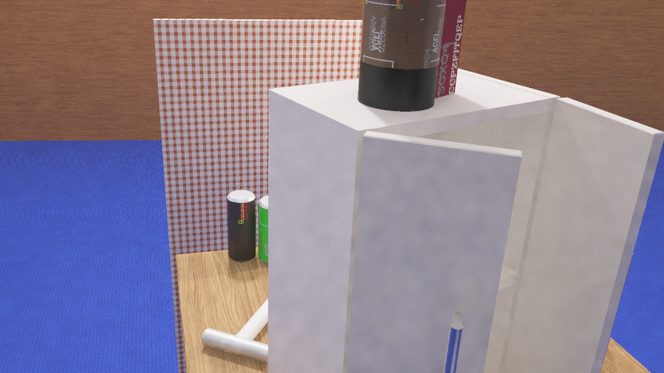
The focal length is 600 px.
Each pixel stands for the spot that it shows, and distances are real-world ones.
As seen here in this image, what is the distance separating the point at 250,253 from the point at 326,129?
661mm

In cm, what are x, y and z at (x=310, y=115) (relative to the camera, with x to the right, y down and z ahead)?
(-2.0, -6.6, 55.6)

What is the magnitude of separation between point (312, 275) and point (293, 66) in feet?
3.02

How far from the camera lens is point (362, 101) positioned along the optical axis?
57.8 cm

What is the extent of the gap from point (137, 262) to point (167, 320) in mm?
477

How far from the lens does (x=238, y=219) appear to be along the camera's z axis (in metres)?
1.12

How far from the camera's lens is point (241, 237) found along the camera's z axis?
1.13m

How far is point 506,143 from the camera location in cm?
69.5

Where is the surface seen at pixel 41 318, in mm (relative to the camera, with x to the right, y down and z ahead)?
(-1079, 492, 2226)

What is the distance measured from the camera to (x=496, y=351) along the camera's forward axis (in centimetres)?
77.3

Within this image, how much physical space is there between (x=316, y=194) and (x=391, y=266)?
0.10m

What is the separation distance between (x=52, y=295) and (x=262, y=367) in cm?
179.5

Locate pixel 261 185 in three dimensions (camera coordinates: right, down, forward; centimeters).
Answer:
(-18.2, -0.3, 154.3)

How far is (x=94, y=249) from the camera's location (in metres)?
2.71

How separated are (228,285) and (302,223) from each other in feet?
1.71

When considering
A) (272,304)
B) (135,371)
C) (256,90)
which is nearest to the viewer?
(272,304)

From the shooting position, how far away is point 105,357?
204.1 cm

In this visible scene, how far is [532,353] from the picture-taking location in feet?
2.36

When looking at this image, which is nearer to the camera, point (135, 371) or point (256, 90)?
point (256, 90)

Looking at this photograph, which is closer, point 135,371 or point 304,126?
point 304,126

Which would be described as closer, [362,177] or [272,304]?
[362,177]

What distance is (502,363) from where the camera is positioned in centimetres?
77.4

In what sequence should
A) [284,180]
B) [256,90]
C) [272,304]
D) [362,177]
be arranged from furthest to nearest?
1. [256,90]
2. [272,304]
3. [284,180]
4. [362,177]
